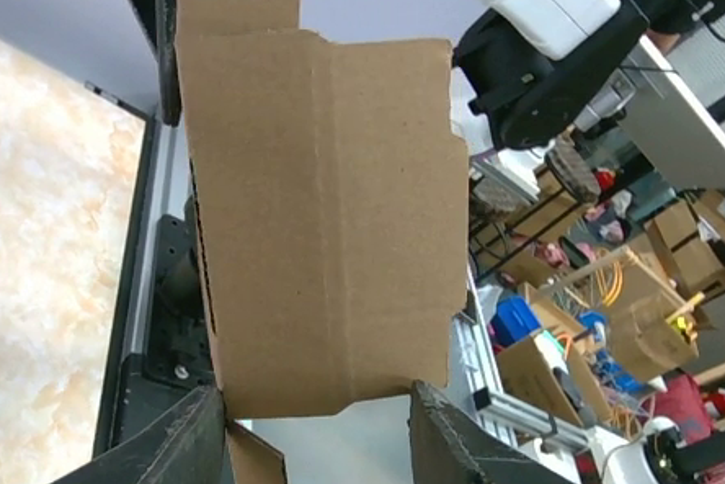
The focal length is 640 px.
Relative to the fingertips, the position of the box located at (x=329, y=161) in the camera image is higher.
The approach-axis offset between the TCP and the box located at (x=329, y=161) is 0.025 m.
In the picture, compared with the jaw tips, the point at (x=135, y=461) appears lower.
